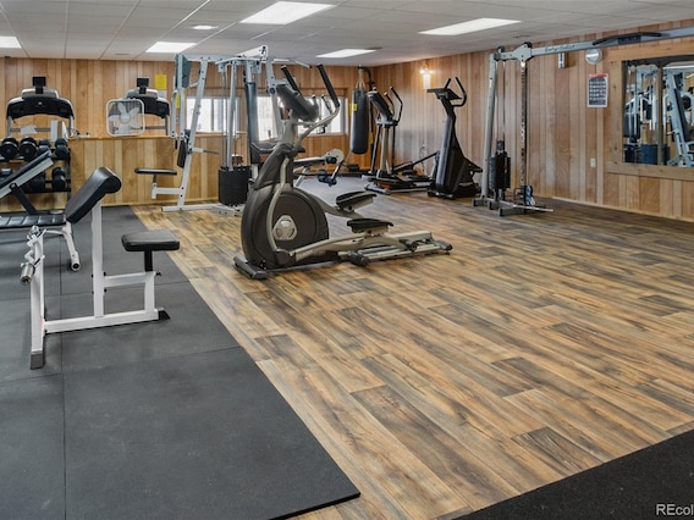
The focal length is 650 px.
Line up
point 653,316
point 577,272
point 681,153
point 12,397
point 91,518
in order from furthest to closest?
1. point 681,153
2. point 577,272
3. point 653,316
4. point 12,397
5. point 91,518

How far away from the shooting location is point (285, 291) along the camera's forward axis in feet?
14.0

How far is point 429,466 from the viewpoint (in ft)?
6.87

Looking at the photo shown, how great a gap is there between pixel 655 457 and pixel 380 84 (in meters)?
11.7

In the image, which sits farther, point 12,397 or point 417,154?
point 417,154

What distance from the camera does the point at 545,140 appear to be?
8.94 metres

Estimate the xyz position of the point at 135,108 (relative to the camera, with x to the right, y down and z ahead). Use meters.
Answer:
(-2.82, -2.02, 8.58)

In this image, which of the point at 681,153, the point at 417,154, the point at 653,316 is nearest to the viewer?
the point at 653,316

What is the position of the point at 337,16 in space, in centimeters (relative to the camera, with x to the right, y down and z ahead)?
(-10, -257, 682)

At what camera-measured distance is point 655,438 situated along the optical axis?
2.24 meters

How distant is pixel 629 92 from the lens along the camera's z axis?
7610mm

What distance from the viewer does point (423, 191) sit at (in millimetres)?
9903

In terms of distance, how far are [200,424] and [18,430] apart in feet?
2.12

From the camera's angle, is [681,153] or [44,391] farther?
[681,153]

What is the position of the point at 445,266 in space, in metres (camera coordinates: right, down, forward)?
(0.75, 0.05, 4.95)

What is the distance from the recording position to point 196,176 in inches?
333

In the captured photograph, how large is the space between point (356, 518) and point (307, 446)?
439 millimetres

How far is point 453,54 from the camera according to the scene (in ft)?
34.6

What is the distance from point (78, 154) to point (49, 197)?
24.7 inches

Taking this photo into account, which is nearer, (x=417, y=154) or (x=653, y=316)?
(x=653, y=316)

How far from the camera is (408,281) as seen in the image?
14.8 feet

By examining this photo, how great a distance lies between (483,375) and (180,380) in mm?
1324

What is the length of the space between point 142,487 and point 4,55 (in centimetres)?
1038
